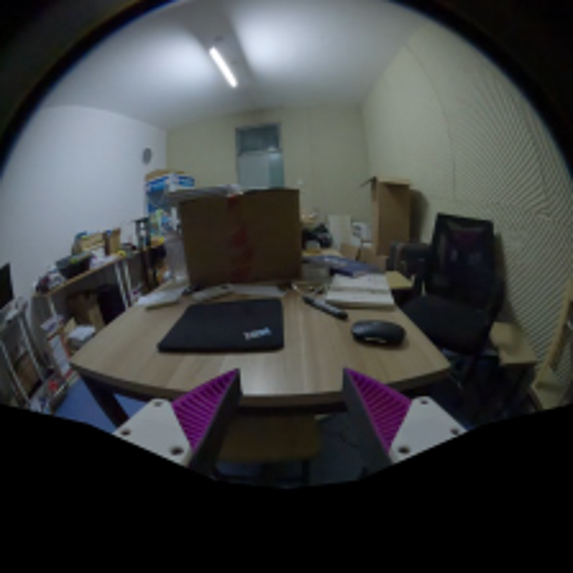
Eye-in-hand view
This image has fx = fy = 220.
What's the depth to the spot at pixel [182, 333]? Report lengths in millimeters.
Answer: roughly 433 mm
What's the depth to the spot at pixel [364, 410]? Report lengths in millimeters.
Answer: roughly 98 mm
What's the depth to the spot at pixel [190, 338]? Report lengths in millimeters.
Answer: roughly 413 mm
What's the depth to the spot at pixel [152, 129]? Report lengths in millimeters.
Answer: roughly 2814 mm
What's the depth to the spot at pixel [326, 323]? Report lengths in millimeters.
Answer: roughly 462 mm
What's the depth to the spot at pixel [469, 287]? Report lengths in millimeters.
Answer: roughly 983 mm
